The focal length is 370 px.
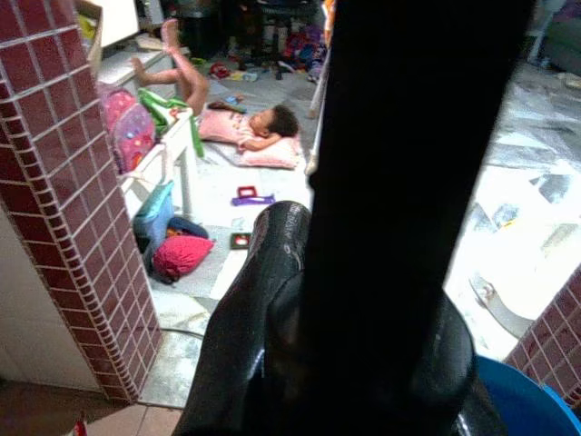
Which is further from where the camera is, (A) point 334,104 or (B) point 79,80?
(B) point 79,80

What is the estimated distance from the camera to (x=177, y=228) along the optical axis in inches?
45.04

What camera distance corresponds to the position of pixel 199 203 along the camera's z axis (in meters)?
1.205

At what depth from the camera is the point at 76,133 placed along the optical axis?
1.738 feet

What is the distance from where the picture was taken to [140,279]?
0.761 m

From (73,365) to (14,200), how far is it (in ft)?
1.332

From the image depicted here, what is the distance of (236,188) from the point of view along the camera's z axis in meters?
1.399

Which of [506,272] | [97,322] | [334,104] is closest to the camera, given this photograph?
[334,104]

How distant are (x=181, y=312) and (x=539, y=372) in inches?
32.75

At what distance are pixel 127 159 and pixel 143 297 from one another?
29.9 centimetres

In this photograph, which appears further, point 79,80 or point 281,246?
point 79,80

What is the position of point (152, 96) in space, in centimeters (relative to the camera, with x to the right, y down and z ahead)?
(-39.8, -34.1, 104.5)

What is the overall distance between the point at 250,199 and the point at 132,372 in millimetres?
736

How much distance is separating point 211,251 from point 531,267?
0.966m

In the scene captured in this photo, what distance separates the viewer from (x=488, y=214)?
1.329m

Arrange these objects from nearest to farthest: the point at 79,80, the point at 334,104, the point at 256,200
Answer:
1. the point at 334,104
2. the point at 79,80
3. the point at 256,200

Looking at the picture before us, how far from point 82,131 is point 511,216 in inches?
53.48

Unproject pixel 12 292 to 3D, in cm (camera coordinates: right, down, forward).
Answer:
(-46.7, 12.6, 61.0)

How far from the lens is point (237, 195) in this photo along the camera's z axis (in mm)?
1363

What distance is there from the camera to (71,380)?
2.517 feet

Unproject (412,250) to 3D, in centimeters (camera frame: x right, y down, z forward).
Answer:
(1.7, 0.5, 5.2)

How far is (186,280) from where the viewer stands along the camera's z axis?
104.6 cm

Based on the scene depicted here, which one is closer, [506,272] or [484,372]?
[484,372]
